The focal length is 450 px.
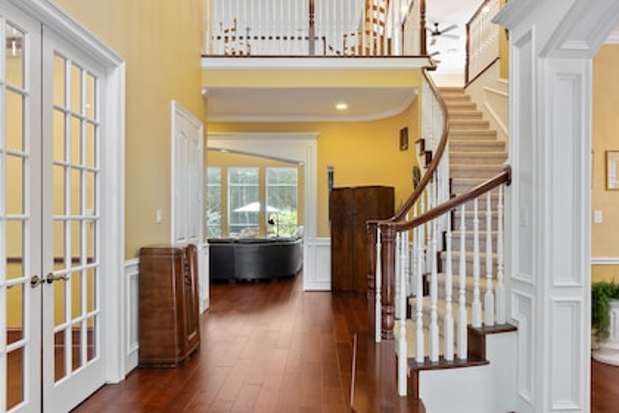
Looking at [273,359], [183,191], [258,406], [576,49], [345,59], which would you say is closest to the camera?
[576,49]

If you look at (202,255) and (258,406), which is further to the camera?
(202,255)

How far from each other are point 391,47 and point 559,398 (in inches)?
184

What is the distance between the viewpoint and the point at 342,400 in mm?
2976

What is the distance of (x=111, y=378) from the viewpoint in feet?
10.8

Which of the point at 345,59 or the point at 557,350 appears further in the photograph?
the point at 345,59

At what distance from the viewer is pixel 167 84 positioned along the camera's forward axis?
4.40 metres

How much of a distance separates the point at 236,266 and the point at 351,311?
2837mm

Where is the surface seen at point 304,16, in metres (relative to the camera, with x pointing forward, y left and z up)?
(6.47, 0.07, 2.72)

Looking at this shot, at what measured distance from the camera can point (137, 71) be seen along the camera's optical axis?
370 centimetres

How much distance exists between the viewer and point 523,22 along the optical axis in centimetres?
277

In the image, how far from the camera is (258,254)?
7824 mm

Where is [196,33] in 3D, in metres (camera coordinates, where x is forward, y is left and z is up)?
(5.48, 1.37, 2.10)

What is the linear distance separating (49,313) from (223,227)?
7868 millimetres

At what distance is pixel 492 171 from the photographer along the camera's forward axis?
4.76 meters

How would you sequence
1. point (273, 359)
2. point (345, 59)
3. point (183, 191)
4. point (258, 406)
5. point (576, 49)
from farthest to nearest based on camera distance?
point (345, 59)
point (183, 191)
point (273, 359)
point (258, 406)
point (576, 49)

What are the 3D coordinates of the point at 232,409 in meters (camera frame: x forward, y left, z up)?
(2.86, 0.49, -1.29)

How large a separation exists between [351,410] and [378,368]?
417mm

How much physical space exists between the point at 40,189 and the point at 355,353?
2.57 m

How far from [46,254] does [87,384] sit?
40.4 inches

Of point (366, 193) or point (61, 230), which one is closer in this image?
point (61, 230)

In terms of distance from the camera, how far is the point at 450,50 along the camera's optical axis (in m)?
9.83

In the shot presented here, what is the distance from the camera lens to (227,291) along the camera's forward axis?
7.06m
